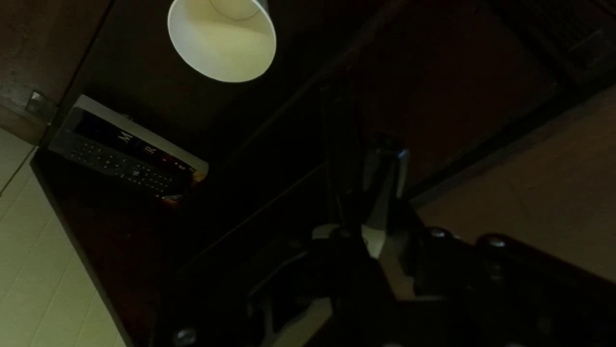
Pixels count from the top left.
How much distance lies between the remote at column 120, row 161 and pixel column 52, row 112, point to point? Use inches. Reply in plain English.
Estimated: 4.5 in.
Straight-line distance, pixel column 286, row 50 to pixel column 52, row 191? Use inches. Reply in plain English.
Estimated: 15.2 in.
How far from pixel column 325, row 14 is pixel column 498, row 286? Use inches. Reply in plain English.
approx 14.6 in
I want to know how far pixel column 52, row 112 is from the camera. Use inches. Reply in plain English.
About 18.9 in from the camera.
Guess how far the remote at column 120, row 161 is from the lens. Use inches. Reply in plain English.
I'd say 18.7 in.
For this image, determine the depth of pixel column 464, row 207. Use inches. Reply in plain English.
Its depth is about 9.8 in.
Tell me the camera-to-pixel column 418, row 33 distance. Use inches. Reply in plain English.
It's 13.5 in away.
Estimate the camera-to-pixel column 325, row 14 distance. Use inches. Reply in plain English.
Its depth is about 15.6 in.
